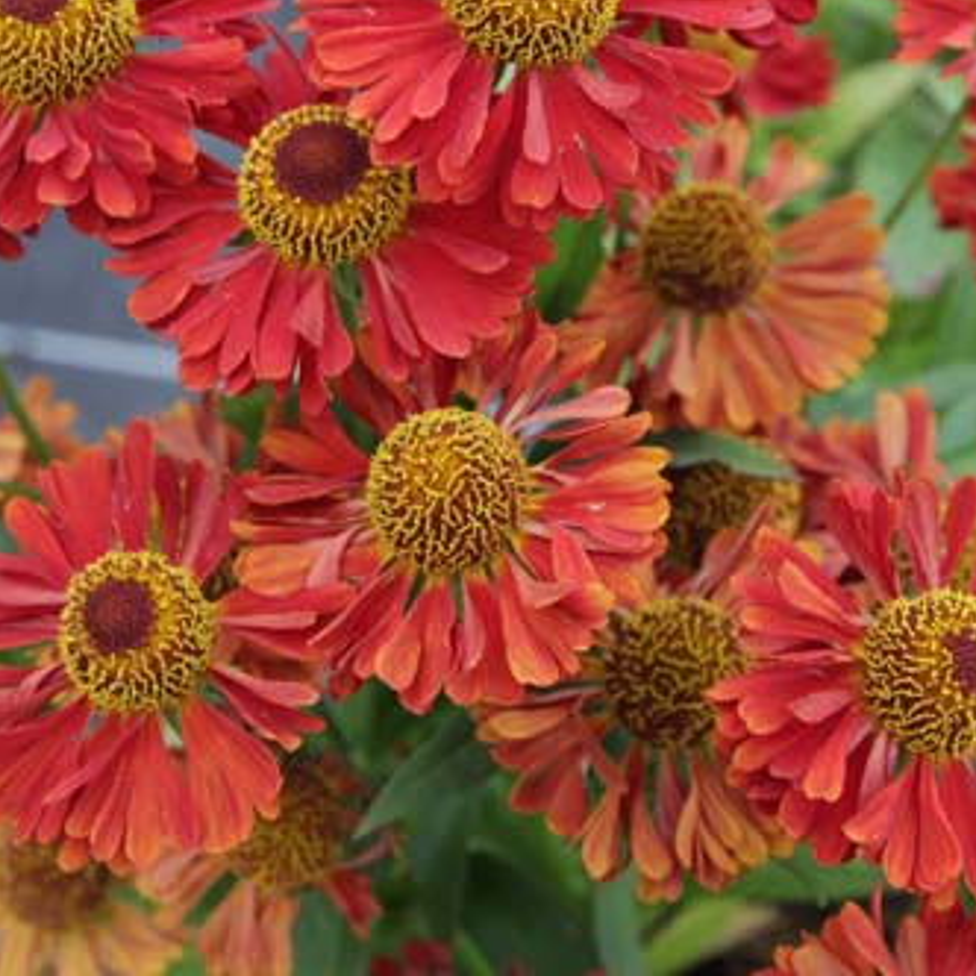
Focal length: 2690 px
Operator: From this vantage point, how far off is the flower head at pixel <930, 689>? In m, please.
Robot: It's 0.291 m away.
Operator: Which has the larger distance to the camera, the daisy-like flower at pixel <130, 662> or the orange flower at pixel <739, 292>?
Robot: My answer is the orange flower.
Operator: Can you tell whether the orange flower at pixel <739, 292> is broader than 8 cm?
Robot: nope
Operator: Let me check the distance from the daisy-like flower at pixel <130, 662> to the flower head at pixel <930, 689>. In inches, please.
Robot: Around 3.4 in.
